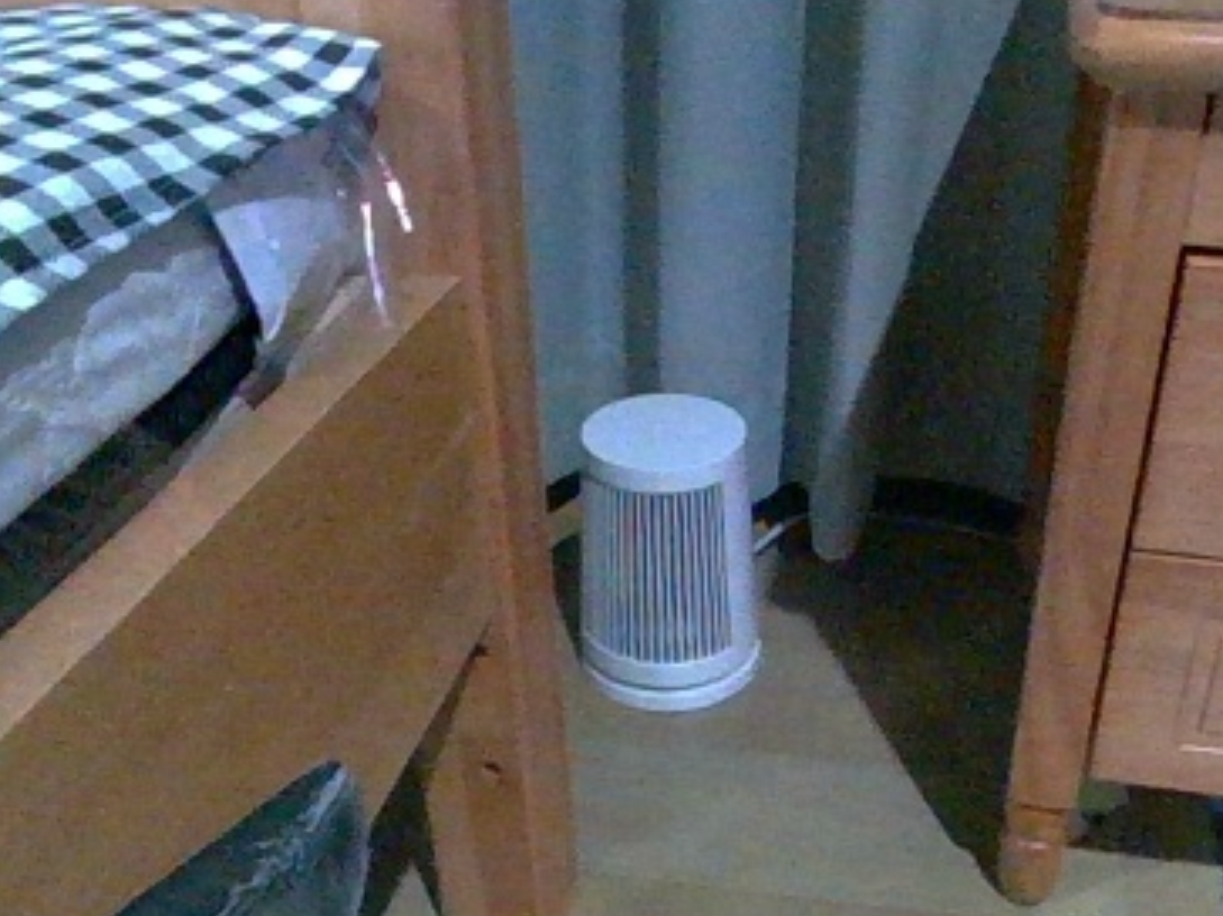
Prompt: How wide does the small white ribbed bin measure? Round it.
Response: around 11 cm

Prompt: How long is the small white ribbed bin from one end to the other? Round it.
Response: around 22 cm

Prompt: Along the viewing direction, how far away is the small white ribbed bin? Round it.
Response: around 87 cm

